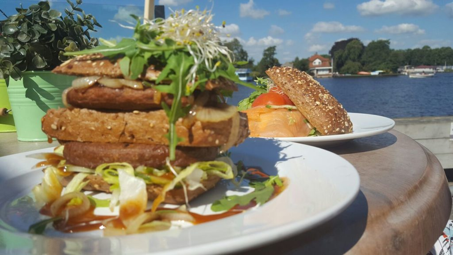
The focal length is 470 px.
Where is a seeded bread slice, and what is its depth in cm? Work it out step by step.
Pixel: (139, 128)
Opposite edges: (43, 122), (247, 133)
Apparent size = √((247 − 43)² + (133 − 122)²) = 204 px
Real size ≈ 14.0 cm
Distance from the camera = focal length × real size / apparent size = 470 × 14.0 / 204 = 32.3 cm
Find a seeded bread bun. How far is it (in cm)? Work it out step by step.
Pixel: (312, 101)
Opposite edges: (274, 66), (349, 132)
Apparent size = √((349 − 274)² + (132 − 66)²) = 100 px
Real size ≈ 11.0 cm
Distance from the camera = focal length × real size / apparent size = 470 × 11.0 / 100 = 51.7 cm
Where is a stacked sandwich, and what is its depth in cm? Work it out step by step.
Pixel: (149, 112)
Opposite edges: (42, 129), (236, 89)
Apparent size = √((236 − 42)² + (129 − 89)²) = 198 px
Real size ≈ 13.4 cm
Distance from the camera = focal length × real size / apparent size = 470 × 13.4 / 198 = 31.8 cm
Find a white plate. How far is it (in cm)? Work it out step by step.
Pixel: (358, 130)
Opposite edges: (275, 138), (393, 121)
Apparent size = √((393 − 275)² + (138 − 121)²) = 119 px
Real size ≈ 11.7 cm
Distance from the camera = focal length × real size / apparent size = 470 × 11.7 / 119 = 46.2 cm
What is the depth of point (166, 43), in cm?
30.8
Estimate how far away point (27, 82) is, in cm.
51.8
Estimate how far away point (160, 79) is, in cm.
30.1
